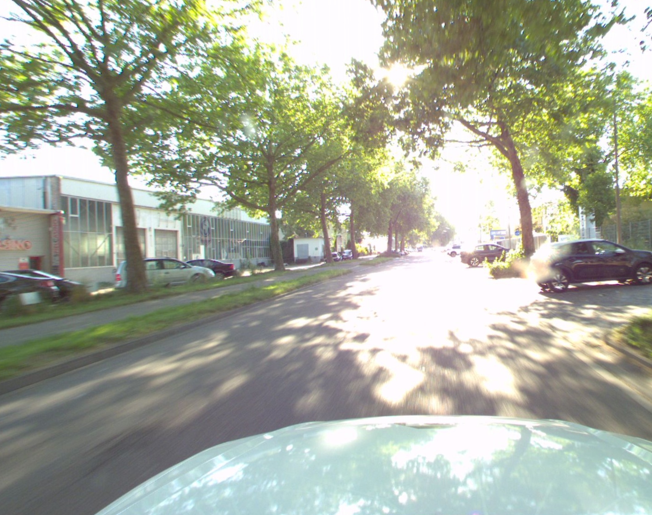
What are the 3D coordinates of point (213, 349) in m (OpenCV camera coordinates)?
(-1.62, 1.40, 7.53)

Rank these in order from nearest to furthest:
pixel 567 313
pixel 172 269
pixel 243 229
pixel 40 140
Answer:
pixel 567 313 → pixel 40 140 → pixel 172 269 → pixel 243 229

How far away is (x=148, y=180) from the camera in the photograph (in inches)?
1023

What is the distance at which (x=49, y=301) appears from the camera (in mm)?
14588

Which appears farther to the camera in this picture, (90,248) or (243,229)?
(243,229)

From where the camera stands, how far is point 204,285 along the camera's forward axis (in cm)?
1987

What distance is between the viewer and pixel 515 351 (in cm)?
587

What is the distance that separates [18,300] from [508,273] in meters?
16.3

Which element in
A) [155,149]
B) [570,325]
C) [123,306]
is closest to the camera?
[570,325]

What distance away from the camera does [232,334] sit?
9049 mm

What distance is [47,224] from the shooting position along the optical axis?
110 feet

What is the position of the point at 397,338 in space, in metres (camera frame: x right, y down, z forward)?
(1.21, 1.28, 7.15)

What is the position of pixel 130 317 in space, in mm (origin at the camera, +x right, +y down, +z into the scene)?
(-4000, 1266, 10892)

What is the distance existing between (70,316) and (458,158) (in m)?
18.4

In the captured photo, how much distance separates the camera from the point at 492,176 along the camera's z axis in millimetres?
23759

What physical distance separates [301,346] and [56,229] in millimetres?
31336

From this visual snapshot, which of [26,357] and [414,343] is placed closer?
[414,343]

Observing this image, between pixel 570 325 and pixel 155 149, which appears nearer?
pixel 570 325

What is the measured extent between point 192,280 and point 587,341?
18.7m

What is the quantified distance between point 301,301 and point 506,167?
48.4 feet

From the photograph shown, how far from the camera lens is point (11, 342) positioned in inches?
325

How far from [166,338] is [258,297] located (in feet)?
19.4

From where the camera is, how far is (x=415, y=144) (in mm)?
14150
